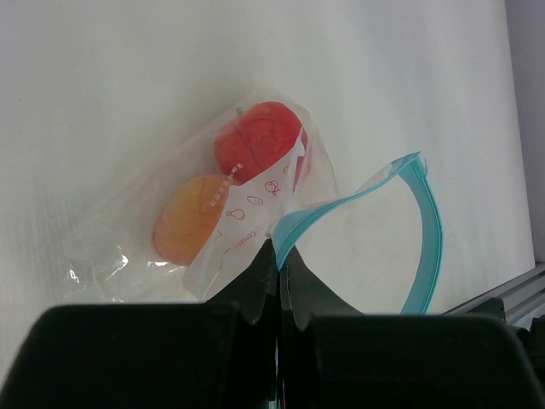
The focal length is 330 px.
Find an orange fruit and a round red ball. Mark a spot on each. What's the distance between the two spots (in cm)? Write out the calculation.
Orange fruit: at (194, 217), depth ≈ 21.1 cm
Round red ball: at (260, 141), depth ≈ 22.0 cm
Difference across the image ≈ 6.5 cm
Depth difference = 22.0 - 21.1 = 0.9 cm
Straight-line distance = √(difference across the image² + depth difference²) = √(6.5² + 0.9²) = 6.6 cm
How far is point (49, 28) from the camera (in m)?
0.203
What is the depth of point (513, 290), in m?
0.528
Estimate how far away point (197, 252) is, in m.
0.213
